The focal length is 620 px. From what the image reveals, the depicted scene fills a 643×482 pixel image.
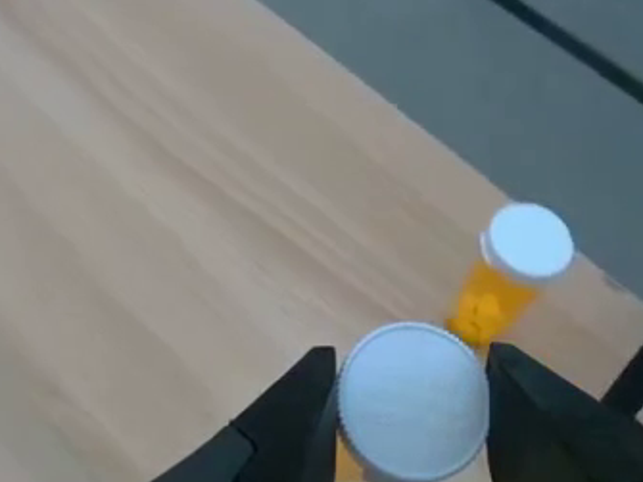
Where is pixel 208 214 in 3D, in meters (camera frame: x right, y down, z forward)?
(-0.046, -0.011, 0.256)

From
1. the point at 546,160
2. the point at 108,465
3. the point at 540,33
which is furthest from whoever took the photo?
the point at 540,33

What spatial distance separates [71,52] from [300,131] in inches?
4.49

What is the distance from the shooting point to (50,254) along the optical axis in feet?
0.785

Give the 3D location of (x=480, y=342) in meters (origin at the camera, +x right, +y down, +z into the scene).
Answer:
(0.059, 0.038, 0.228)

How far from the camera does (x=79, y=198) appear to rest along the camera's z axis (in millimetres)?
255

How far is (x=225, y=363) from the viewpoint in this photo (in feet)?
0.711

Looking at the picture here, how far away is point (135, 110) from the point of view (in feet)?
0.924

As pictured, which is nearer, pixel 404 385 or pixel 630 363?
pixel 404 385

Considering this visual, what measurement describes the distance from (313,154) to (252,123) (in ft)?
0.104

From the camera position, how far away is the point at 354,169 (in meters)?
0.275

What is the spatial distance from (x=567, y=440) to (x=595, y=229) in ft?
5.208

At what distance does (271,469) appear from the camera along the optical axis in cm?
6.7

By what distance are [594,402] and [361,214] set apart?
0.188 meters

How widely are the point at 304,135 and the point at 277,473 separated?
0.743 ft

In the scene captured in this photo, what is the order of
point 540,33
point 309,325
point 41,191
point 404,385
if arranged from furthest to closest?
point 540,33
point 41,191
point 309,325
point 404,385

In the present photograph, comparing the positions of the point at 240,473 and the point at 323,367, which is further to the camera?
the point at 323,367

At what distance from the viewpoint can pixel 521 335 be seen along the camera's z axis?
0.788 ft

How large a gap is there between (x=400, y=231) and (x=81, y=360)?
5.20 inches

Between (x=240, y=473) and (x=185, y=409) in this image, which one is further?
(x=185, y=409)

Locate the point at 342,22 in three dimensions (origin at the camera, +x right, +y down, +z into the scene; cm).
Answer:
(6.3, -63.1, 182.5)

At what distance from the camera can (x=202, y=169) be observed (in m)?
0.268

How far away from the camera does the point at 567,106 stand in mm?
1726
